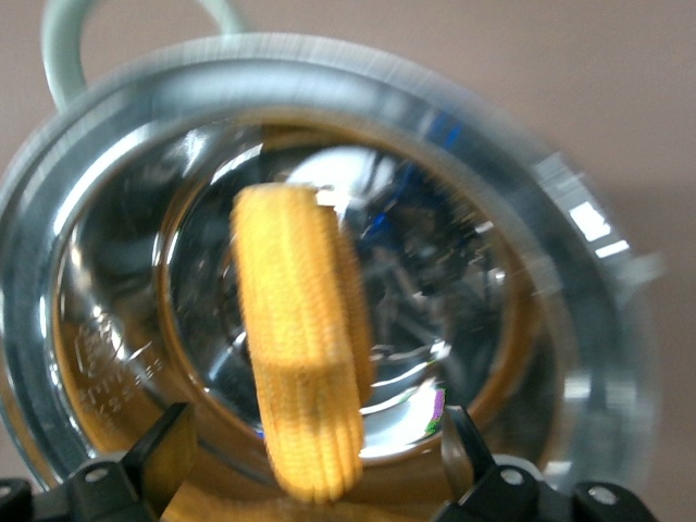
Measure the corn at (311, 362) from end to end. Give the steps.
Real size ≈ 13.3 cm
Endpoints: (280, 182), (336, 498)
Apparent size = √((336 − 280)² + (498 − 182)²) = 321 px
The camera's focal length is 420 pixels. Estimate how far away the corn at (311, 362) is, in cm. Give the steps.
Distance from the camera = focal length × real size / apparent size = 420 × 13.3 / 321 = 17.4 cm
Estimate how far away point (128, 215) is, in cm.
19.6
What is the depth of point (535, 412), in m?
0.20
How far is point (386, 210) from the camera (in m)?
0.23
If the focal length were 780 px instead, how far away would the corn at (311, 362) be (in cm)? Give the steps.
Distance from the camera = focal length × real size / apparent size = 780 × 13.3 / 321 = 32.3 cm
